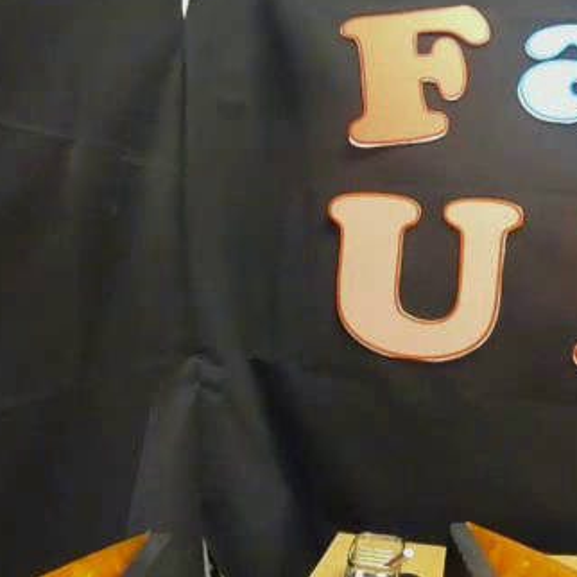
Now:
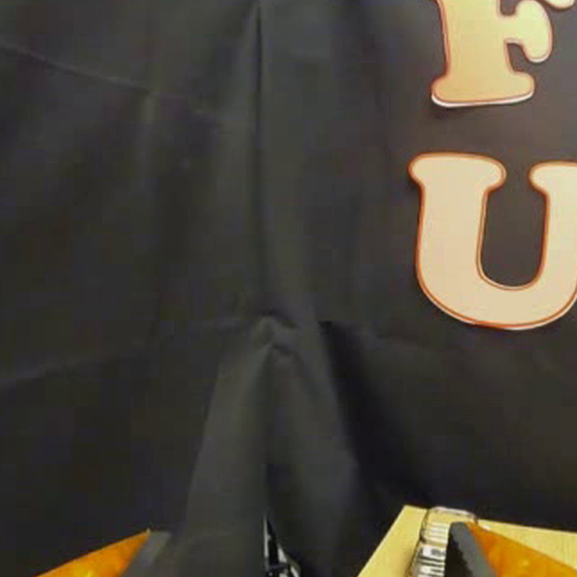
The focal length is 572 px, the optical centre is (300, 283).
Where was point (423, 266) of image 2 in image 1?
[344, 303]
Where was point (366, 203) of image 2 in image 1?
[288, 243]
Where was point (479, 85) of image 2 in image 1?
[395, 125]
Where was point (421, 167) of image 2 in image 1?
[340, 208]
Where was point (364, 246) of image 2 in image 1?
[287, 285]
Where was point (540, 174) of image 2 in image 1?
[454, 211]
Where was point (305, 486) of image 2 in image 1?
[242, 517]
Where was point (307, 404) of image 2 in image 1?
[237, 436]
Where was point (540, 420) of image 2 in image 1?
[464, 445]
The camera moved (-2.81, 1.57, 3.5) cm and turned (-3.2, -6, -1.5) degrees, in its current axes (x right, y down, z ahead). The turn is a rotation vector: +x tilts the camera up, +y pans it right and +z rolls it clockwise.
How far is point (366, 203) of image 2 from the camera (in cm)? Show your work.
Match in image 1: (288, 243)
Lens distortion: too large to triangulate
Depth by eye ≈ 96.8 cm
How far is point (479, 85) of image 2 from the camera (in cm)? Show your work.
Match in image 1: (395, 125)
Lens distortion: too large to triangulate
Depth by eye ≈ 85.5 cm
